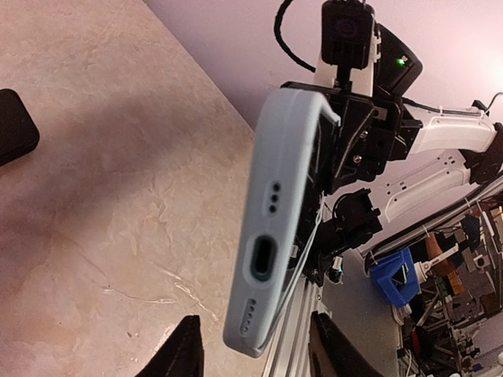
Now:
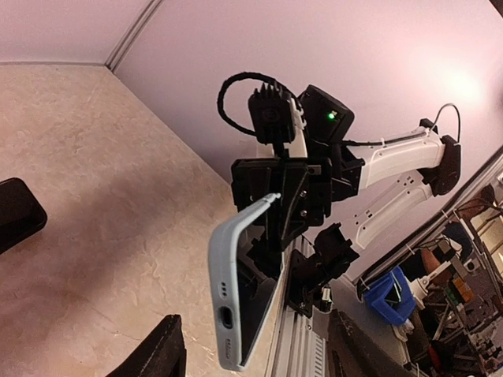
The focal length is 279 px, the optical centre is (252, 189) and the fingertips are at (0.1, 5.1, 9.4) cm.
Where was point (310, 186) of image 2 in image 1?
[372, 129]
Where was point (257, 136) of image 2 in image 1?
[322, 54]
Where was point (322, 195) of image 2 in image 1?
[382, 144]
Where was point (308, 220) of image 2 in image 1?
[359, 170]
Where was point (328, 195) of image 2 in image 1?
[388, 147]
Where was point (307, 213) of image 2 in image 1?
[361, 160]
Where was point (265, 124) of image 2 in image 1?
[336, 38]
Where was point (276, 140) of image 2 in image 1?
[344, 63]
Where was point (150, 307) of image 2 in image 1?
[152, 257]
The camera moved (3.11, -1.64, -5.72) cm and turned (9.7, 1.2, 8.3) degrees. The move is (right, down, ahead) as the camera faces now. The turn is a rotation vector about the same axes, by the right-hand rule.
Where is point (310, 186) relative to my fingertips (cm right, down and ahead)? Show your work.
Same point in image 1: (372, 129)
Lens distortion: too large to triangulate
Estimated depth ≈ 26.9 cm
Right of the camera = (x - centre x) × depth / focal length = (310 - 252) × 26.9 / 279 = 5.6 cm
Down from the camera = (y - centre y) × depth / focal length = (186 - 189) × 26.9 / 279 = -0.3 cm
Offset = (right, down, depth) - fingertips = (5.6, -0.3, 26.9) - (0.1, 5.1, 9.4) = (5.5, -5.4, 17.5) cm
Between the fingers? no
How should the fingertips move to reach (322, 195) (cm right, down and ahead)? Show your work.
Same point in image 1: (382, 144)
Lens distortion: too large to triangulate
Estimated depth ≈ 27.3 cm
Right of the camera ≈ 7.0 cm
Down from the camera ≈ 0.6 cm
Offset = (right, down, depth) - fingertips = (7.0, 0.6, 27.3) - (0.1, 5.1, 9.4) = (6.9, -4.5, 17.9) cm
Between the fingers? no
